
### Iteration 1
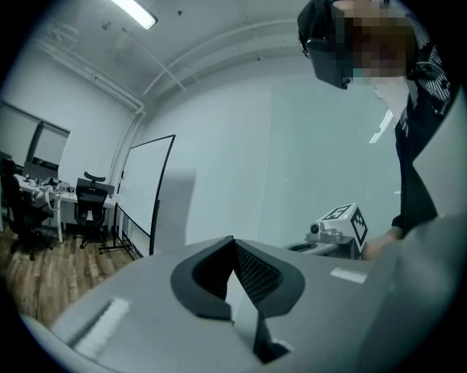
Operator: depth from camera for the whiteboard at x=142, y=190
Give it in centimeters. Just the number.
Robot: 91.4
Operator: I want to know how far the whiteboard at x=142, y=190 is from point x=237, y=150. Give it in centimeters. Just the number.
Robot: 101.2
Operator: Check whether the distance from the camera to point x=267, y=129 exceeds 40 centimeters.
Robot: Yes.

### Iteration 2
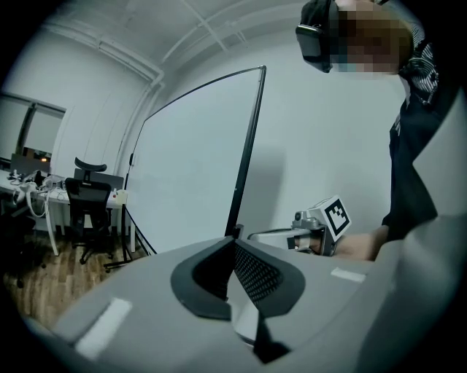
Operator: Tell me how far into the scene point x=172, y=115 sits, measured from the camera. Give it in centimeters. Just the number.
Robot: 54.2
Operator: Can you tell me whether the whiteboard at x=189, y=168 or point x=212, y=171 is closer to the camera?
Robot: point x=212, y=171
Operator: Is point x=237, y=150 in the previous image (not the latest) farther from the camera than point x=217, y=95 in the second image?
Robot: Yes.
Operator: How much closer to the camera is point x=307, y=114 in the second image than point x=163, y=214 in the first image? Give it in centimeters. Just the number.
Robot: 70.0
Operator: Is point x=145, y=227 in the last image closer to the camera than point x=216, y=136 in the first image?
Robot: Yes.
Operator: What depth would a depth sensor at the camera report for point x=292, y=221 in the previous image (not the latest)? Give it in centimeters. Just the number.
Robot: 69.7
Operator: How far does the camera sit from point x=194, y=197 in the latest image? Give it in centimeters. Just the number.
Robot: 35.4
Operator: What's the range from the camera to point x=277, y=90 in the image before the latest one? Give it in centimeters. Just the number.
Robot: 97.3
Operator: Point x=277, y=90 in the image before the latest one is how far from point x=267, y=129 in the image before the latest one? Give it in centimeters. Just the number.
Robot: 59.5
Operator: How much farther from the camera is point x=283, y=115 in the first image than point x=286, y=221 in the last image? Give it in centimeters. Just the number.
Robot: 36.9
